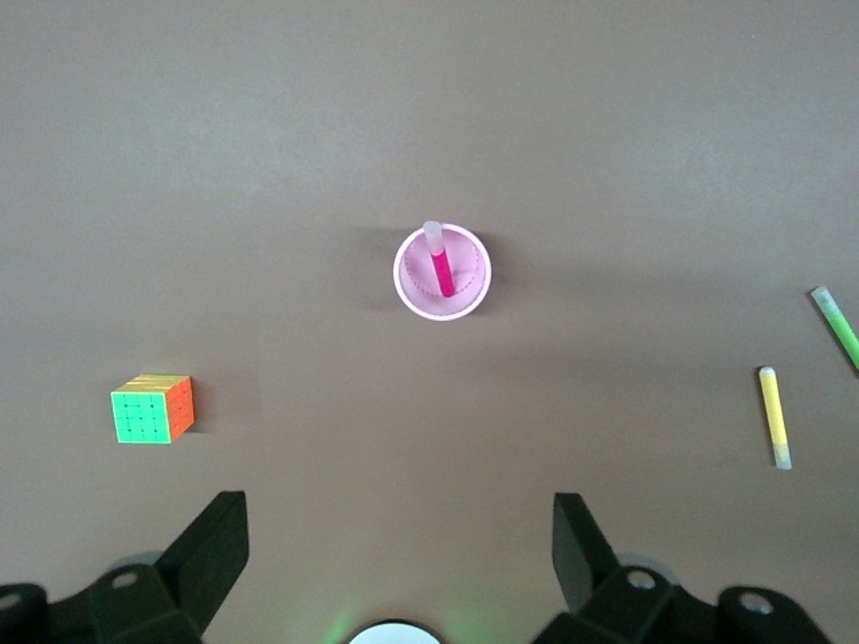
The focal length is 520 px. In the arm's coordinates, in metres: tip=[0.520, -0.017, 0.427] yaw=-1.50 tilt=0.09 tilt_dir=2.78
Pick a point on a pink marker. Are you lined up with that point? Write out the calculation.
Pink marker: at (431, 228)
Where the gripper would land: (438, 318)
Offset right in the picture ≈ -0.001 m
Offset up in the picture ≈ 0.098 m
Picture right, in the arm's axes = (cos(yaw), sin(yaw)) = (cos(-1.50), sin(-1.50)) = (0.071, -0.997)
Picture up, in the arm's axes = (-sin(yaw), cos(yaw)) = (0.997, 0.071)
Move = offset right · picture right + offset up · picture up = -0.001 · (0.071, -0.997) + 0.098 · (0.997, 0.071) = (0.098, 0.008) m
Goal = tip + move = (0.520, -0.017) + (0.098, 0.008) = (0.618, -0.009) m
Length of the move = √(0.098² + 0.008²) = 0.098 m
Lined up (within 0.02 m)? 0.098 ≥ 0.02, so no
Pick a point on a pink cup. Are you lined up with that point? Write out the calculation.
Pink cup: at (416, 298)
Where the gripper would land: (438, 318)
Offset right in the picture ≈ -0.020 m
Offset up in the picture ≈ 0.030 m
Picture right, in the arm's axes = (cos(yaw), sin(yaw)) = (cos(-1.50), sin(-1.50)) = (0.071, -0.997)
Picture up, in the arm's axes = (-sin(yaw), cos(yaw)) = (0.997, 0.071)
Move = offset right · picture right + offset up · picture up = -0.020 · (0.071, -0.997) + 0.030 · (0.997, 0.071) = (0.028, 0.022) m
Goal = tip + move = (0.520, -0.017) + (0.028, 0.022) = (0.548, 0.005) m
Length of the move = √(0.028² + 0.022²) = 0.036 m
Lined up (within 0.02 m)? 0.036 ≥ 0.02, so no
